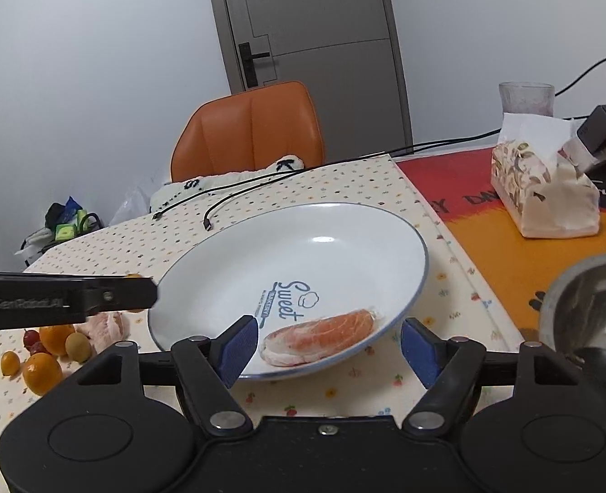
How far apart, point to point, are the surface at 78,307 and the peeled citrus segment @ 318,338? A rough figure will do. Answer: 5 in.
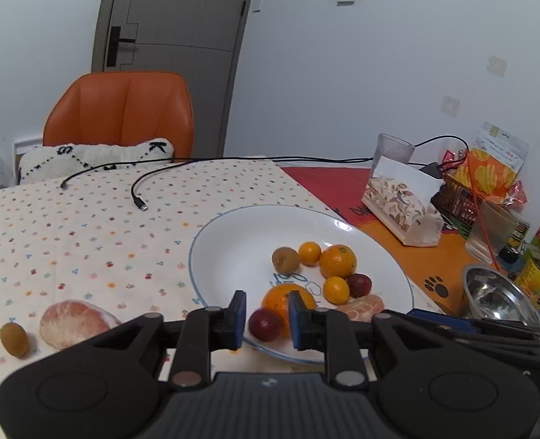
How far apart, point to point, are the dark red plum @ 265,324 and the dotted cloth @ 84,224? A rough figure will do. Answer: 10 in.
